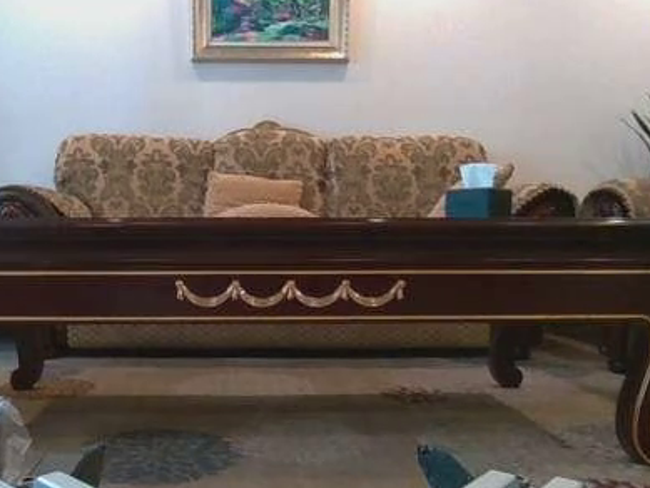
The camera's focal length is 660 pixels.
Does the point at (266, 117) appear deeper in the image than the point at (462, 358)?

yes

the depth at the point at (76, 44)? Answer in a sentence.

I'd estimate 3.28 metres.

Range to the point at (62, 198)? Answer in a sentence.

The depth is 2.69 metres.

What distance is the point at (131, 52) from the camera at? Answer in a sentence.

The depth is 3.32 metres.

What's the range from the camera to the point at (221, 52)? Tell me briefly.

3.38 metres.

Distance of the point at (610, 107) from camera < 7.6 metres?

yes

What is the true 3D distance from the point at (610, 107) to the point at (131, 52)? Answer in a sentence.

That's roughly 2.49 metres.

